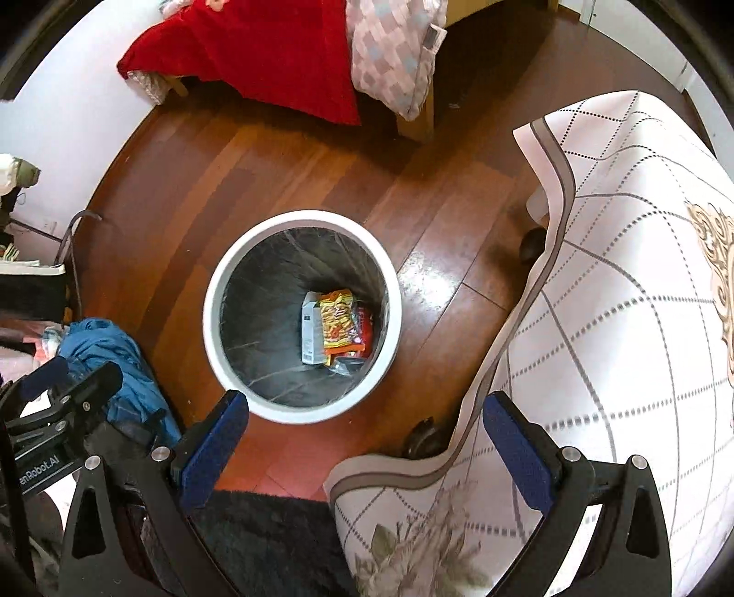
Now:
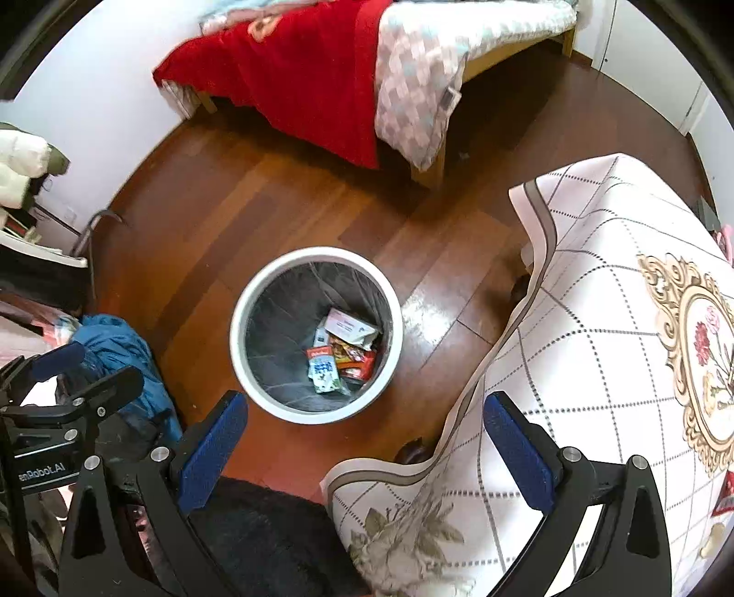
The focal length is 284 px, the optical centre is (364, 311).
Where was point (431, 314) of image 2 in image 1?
[433, 278]
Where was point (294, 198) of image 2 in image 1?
[272, 167]
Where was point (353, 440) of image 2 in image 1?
[357, 424]
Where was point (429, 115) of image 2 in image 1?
[412, 57]
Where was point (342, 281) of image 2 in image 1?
[327, 248]
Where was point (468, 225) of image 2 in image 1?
[465, 178]
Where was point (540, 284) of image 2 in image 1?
[563, 238]
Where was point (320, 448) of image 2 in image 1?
[323, 436]
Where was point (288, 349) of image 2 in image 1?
[273, 333]
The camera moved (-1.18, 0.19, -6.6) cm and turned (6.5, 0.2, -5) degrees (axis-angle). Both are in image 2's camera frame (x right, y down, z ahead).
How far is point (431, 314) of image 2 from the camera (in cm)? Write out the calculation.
Match in image 1: (433, 278)
Lens distortion: small
Without the rotation = (433, 278) rotated by (-6.5, -0.2, 5) degrees = (433, 316)
Disparity in x = 433 − 431 = 2 px, too small to triangulate
Estimated depth ≈ 60.9 cm
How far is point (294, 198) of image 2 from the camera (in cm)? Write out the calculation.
Match in image 1: (272, 167)
Lens distortion: too large to triangulate
Estimated depth ≈ 77.0 cm
